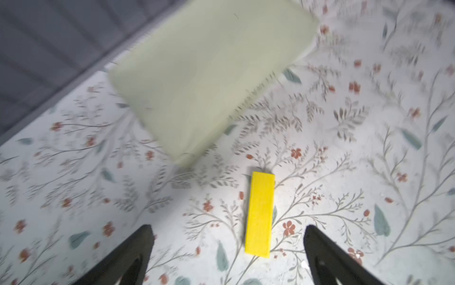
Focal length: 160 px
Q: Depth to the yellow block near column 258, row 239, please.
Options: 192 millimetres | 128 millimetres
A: 192 millimetres
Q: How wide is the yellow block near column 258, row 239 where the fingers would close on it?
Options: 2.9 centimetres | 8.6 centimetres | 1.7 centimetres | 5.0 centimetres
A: 2.9 centimetres
